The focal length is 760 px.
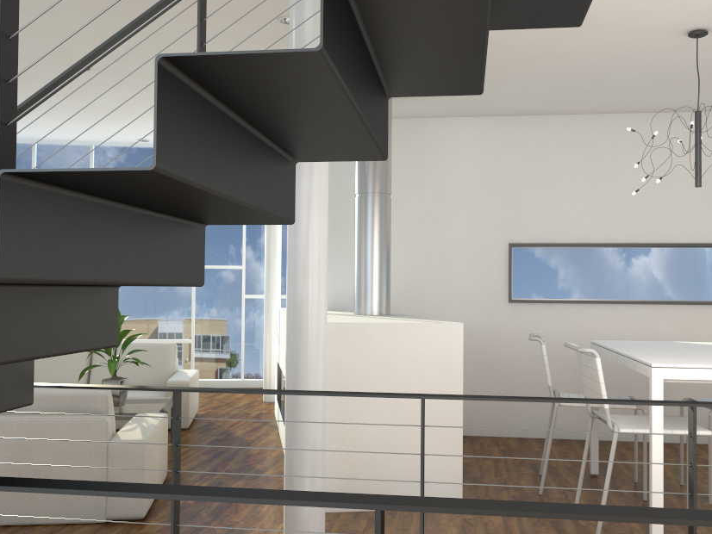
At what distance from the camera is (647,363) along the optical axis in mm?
2852

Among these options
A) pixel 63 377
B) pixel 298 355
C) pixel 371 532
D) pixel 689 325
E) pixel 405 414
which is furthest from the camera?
pixel 63 377

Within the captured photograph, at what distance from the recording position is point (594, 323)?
5.14 metres

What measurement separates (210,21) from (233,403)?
3577 mm

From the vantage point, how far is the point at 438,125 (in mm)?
5328

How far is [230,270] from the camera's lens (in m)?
7.76

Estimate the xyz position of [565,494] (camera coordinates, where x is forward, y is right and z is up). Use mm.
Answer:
(3722, 1020, -1112)

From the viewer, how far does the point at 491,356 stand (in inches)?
206

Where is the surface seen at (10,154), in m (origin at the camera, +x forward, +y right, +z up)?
(1.19, -0.53, 0.17)

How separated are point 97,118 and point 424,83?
514cm

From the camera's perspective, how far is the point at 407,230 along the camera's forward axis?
5.33 metres

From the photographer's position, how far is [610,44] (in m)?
3.73

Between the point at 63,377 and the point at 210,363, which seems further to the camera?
the point at 210,363

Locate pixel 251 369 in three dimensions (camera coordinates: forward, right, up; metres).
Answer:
(7.75, -1.06, -1.04)

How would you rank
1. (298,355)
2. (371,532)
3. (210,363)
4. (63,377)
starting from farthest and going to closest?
(210,363) > (63,377) > (371,532) > (298,355)

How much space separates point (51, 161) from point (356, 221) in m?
4.30

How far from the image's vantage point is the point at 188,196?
143 cm

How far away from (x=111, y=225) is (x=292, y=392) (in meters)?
0.77

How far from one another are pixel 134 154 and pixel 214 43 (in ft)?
11.6

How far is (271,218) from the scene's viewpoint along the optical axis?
6.06 ft

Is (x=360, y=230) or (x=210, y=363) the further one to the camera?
(x=210, y=363)

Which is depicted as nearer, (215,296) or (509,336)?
(509,336)

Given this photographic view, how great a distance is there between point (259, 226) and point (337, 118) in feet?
20.9
